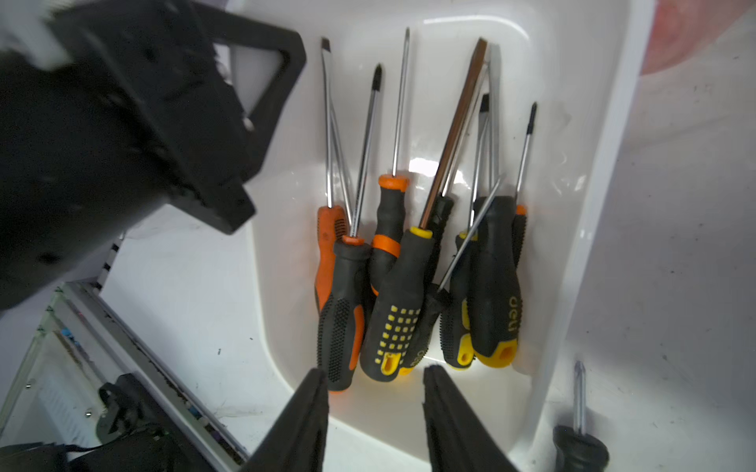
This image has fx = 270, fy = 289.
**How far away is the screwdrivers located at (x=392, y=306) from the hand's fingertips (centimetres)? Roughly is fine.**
7

